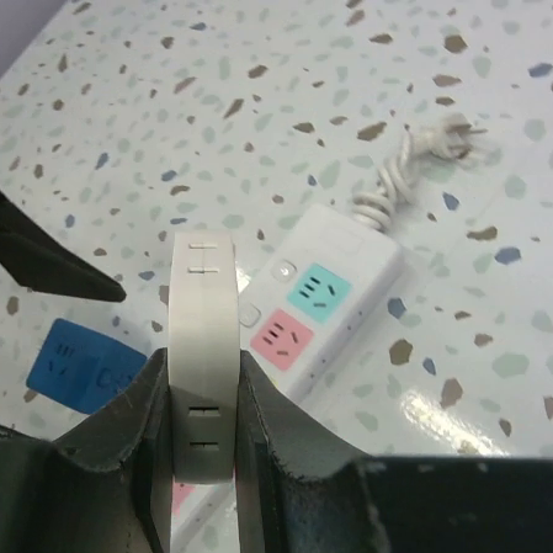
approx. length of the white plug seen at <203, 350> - 0.067 meters.
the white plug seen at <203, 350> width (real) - 0.016 meters.
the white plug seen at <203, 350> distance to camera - 0.109 meters.
